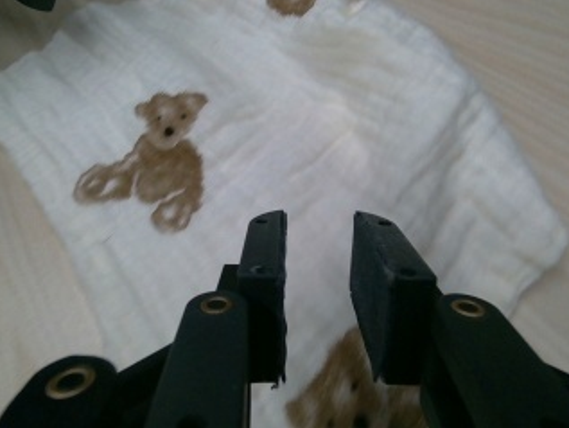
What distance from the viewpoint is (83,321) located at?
0.154 metres

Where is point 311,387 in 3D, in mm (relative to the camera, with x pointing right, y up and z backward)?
(9, -59, -133)

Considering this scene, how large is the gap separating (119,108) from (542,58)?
227 millimetres

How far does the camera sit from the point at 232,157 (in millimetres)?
189

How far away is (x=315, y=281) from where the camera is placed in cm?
15.3

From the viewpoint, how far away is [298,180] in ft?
0.584

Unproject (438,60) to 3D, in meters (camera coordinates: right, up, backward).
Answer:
(0.083, 0.082, -0.209)

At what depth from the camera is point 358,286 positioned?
0.306ft

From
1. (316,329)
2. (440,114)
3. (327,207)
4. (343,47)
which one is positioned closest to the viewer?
(316,329)

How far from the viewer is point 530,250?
15.1 cm

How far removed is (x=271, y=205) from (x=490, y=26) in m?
0.165

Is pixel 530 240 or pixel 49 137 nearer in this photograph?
pixel 530 240

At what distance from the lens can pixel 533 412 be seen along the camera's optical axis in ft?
0.155

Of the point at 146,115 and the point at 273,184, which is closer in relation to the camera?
the point at 273,184

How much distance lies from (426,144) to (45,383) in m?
0.171

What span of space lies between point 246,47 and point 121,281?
0.150m

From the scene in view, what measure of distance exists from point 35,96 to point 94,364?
22.6cm

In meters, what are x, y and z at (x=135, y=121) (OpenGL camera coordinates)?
(-0.080, 0.050, -0.208)

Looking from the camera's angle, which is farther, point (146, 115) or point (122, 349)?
point (146, 115)

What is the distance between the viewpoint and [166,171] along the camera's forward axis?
18.8cm

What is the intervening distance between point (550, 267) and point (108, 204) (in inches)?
7.40

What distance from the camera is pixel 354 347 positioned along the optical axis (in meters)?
0.139

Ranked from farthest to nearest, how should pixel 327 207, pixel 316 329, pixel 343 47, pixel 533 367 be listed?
pixel 343 47 → pixel 327 207 → pixel 316 329 → pixel 533 367
